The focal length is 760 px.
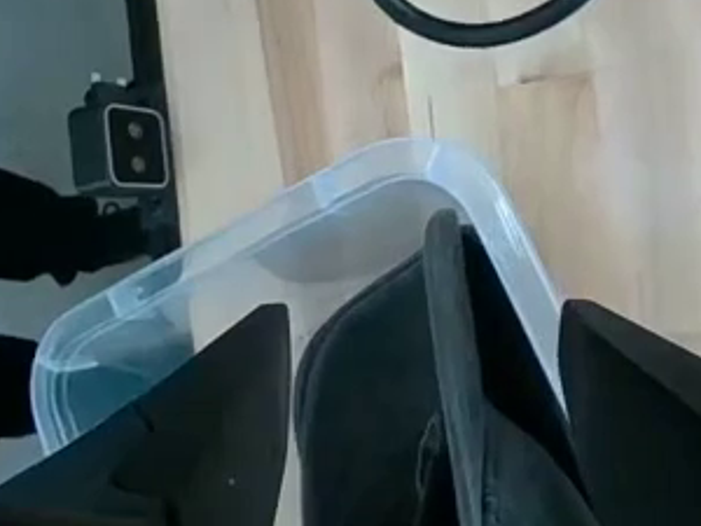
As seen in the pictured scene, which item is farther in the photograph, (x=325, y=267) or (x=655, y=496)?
(x=325, y=267)

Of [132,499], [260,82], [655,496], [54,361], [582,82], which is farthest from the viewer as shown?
[260,82]

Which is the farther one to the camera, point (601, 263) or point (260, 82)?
point (260, 82)

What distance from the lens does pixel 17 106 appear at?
157.4 centimetres

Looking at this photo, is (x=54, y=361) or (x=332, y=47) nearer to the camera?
(x=54, y=361)

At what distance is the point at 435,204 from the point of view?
237mm

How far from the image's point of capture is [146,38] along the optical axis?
43.7 cm

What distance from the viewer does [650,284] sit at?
1.121 ft

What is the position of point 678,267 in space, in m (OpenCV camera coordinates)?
(0.146, 0.002, 0.336)

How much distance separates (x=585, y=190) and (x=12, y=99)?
1.504 meters

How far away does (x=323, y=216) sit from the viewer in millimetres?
240

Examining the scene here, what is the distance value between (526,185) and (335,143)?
10.2cm

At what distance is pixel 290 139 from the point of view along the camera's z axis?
1.331 ft

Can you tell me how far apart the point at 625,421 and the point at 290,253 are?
0.604 ft

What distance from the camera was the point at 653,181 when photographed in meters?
0.338

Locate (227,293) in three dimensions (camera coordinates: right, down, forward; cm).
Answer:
(-4.5, 1.1, 28.1)

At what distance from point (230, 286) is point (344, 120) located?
0.151 m

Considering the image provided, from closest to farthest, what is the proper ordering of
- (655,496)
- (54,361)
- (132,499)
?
(132,499)
(655,496)
(54,361)

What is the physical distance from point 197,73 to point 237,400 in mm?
379

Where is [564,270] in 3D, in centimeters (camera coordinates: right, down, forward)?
(10.0, 0.3, 35.6)

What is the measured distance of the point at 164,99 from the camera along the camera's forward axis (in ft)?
1.417

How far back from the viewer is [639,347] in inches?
3.52
